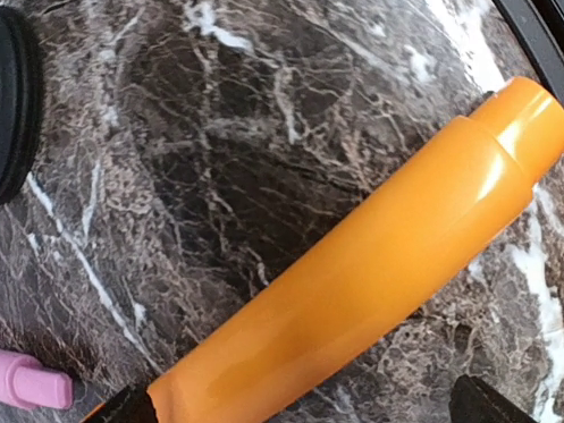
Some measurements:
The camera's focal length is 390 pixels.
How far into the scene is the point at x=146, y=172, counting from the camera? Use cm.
14.1 centimetres.
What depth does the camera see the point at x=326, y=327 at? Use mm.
98 millimetres.
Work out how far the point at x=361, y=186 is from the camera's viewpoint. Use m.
0.120 metres.
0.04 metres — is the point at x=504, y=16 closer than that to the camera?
No.
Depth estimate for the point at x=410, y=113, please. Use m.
0.111 metres.
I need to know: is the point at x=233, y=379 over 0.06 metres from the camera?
Yes.
